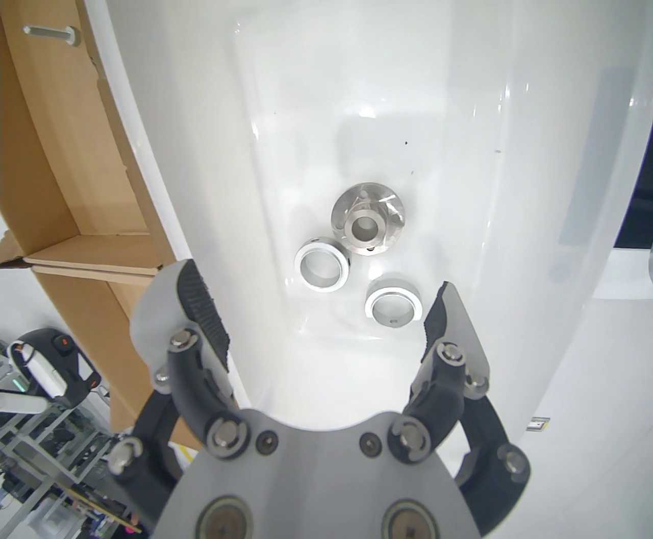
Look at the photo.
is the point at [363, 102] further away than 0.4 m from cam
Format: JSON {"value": false}
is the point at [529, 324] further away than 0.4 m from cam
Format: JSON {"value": false}
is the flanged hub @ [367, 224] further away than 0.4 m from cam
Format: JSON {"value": false}
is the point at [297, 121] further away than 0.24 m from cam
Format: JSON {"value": false}
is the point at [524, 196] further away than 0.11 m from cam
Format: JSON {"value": true}
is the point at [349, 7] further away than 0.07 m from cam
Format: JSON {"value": true}
